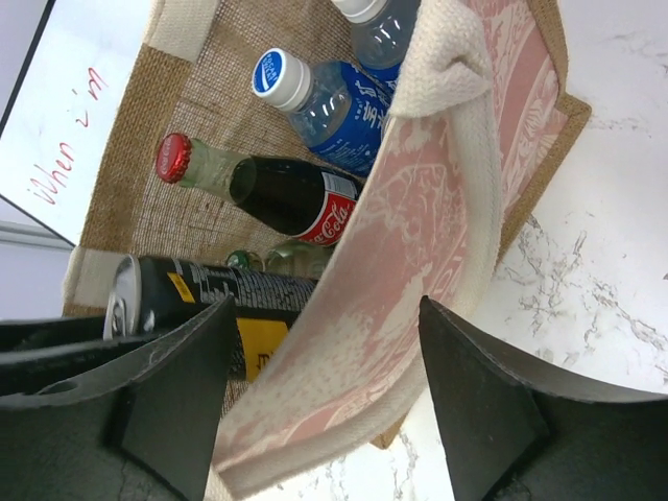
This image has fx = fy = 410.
the can at pixel x=199, y=297 L-R distance from jaws (cm; use signs: + is right): -5.4
the white handle at pixel x=443, y=63 offset from fingertips along pointing direction (cm): 3.6
sideways move to the white handle at pixel x=443, y=63 (cm; count right as positive): 3.4
gripper advance to level with the can at pixel x=199, y=297 (cm): 1.6
